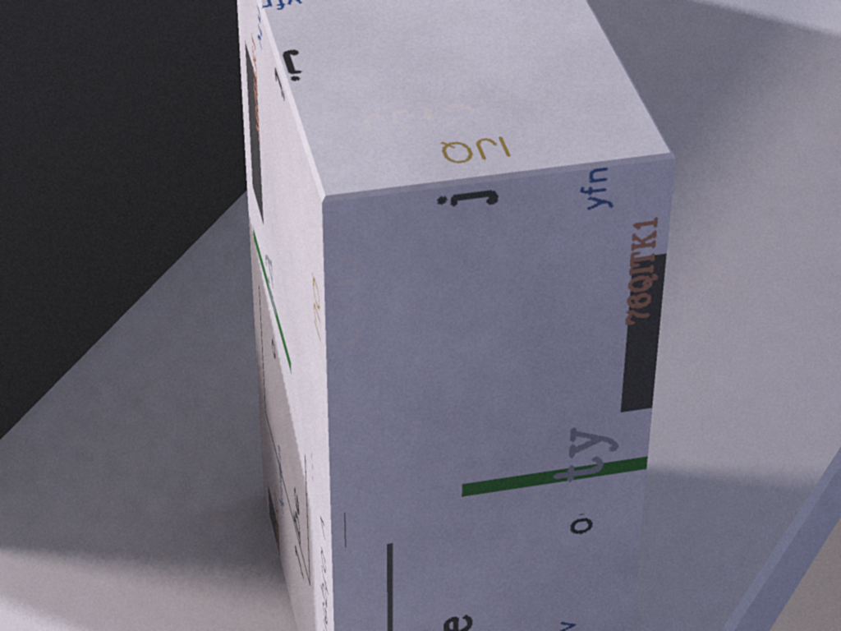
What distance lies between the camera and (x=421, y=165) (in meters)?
0.384

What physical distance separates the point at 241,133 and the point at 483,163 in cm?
26.2

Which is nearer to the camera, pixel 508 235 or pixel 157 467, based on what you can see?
pixel 508 235

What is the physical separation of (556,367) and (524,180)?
0.045 m

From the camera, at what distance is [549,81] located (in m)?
0.406

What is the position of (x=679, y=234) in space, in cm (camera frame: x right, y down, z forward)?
(7.5, -2.3, 63.6)

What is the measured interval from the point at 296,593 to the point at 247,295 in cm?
13.0

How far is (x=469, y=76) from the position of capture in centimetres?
40.7

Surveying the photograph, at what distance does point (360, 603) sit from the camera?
17.29 inches

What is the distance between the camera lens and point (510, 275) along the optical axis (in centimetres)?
39.6

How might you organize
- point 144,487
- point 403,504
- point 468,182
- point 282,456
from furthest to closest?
point 144,487 > point 282,456 > point 403,504 > point 468,182

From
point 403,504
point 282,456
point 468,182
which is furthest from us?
point 282,456

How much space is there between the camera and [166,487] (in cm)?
55.1

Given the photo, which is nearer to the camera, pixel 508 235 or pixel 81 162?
pixel 508 235

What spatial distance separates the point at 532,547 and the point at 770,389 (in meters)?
0.160

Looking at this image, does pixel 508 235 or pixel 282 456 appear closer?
pixel 508 235

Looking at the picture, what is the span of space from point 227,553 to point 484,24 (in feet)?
0.556

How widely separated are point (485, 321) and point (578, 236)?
24 millimetres

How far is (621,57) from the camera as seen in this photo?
0.712m

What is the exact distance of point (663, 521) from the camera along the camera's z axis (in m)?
0.542

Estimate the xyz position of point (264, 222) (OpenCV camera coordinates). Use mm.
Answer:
(-33, -20, 468)

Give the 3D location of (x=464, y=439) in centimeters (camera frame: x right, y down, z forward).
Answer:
(0.8, 2.3, 41.8)

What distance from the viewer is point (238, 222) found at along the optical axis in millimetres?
640
